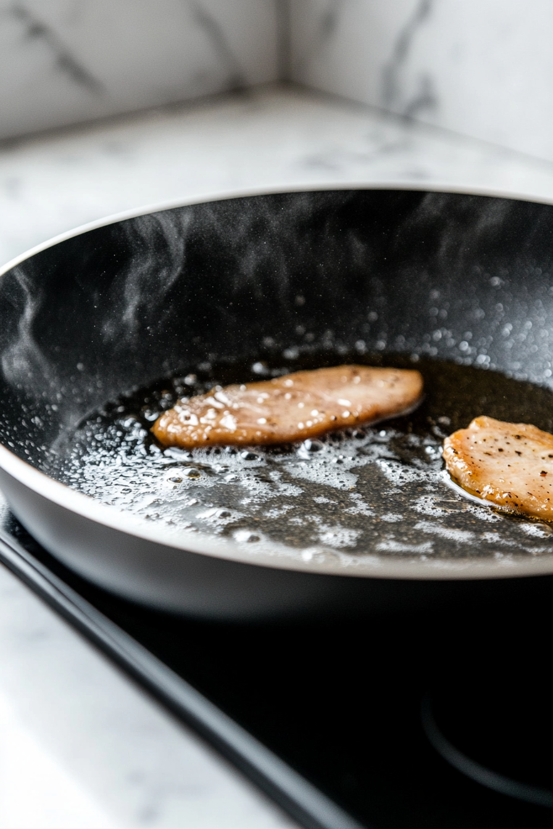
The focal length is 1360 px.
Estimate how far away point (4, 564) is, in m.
0.470
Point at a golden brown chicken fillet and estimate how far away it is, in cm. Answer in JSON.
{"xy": [289, 408], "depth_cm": 59.8}
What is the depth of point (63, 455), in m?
0.563
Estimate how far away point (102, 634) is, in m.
0.434
